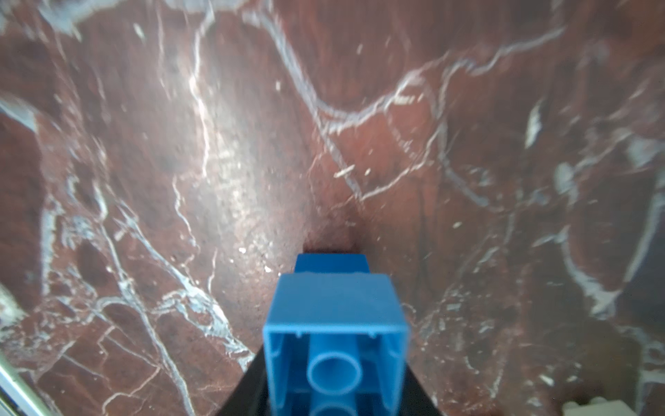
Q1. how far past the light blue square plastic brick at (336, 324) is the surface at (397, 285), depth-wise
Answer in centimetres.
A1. Around 6.9 cm, I think.

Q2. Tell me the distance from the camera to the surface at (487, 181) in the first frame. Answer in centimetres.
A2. It's 10.4 cm away.

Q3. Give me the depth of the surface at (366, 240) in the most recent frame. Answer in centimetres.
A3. I'd estimate 11.3 cm.

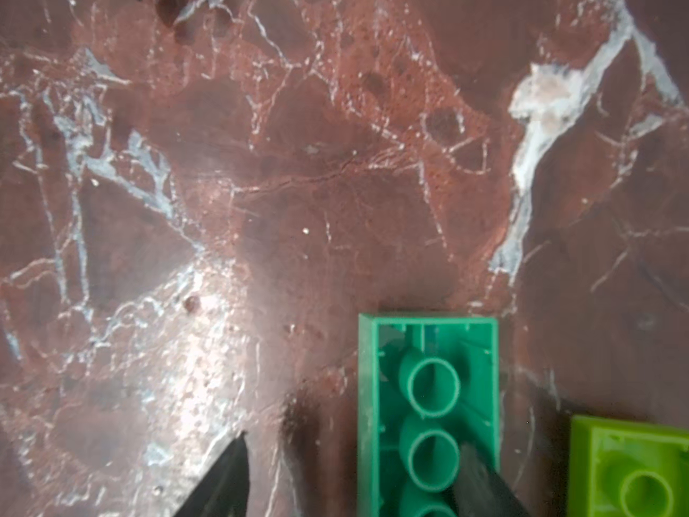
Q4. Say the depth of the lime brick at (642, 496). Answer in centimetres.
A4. Depth: 9.7 cm.

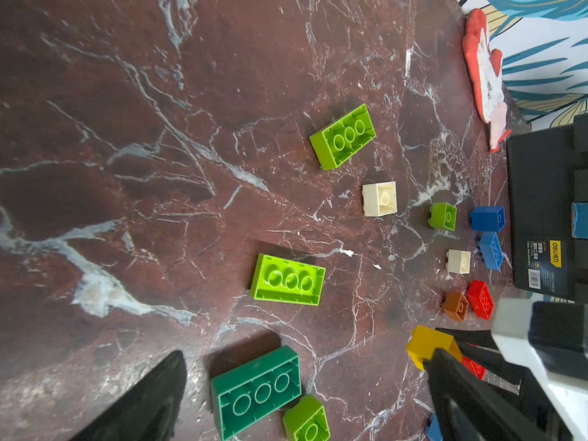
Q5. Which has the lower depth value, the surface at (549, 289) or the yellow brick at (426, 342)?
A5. Looks like the yellow brick at (426, 342).

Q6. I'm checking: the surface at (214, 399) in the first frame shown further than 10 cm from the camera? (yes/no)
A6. Yes.

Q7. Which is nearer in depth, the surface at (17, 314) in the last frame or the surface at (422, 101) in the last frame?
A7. The surface at (17, 314) in the last frame is closest.

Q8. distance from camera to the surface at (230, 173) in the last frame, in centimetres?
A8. The depth is 18.9 cm.

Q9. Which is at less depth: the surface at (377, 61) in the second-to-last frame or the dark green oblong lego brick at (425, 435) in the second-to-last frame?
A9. That's the dark green oblong lego brick at (425, 435) in the second-to-last frame.

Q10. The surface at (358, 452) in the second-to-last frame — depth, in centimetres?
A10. That's 10.6 cm.

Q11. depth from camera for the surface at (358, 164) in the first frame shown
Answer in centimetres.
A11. Depth: 10.2 cm.

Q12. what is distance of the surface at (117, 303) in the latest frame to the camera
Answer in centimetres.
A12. About 15.4 cm from the camera.

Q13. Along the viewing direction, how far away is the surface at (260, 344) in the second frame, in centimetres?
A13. The depth is 11.5 cm.

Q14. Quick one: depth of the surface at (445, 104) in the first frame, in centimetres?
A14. That's 9.4 cm.

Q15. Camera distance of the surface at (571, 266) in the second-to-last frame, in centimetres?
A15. 11.0 cm.

